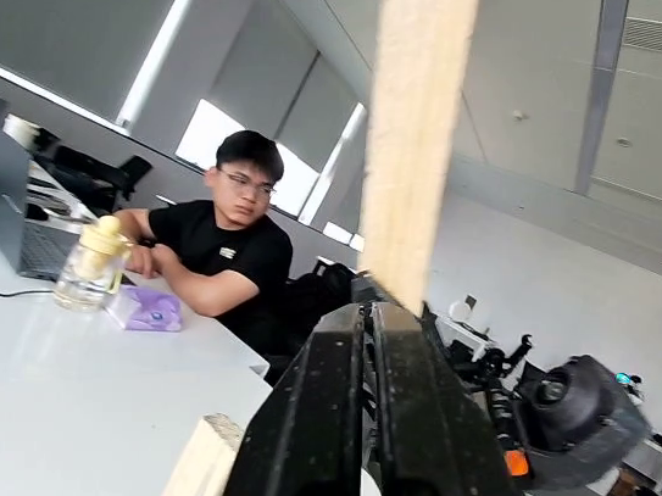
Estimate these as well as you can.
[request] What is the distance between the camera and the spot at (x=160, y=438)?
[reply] The spot at (x=160, y=438) sits about 50.3 cm away.
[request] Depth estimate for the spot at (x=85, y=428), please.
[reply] Its depth is about 46.3 cm.
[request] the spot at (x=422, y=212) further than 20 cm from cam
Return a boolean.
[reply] False
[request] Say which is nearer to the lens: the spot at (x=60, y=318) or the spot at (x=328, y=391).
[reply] Looks like the spot at (x=328, y=391).
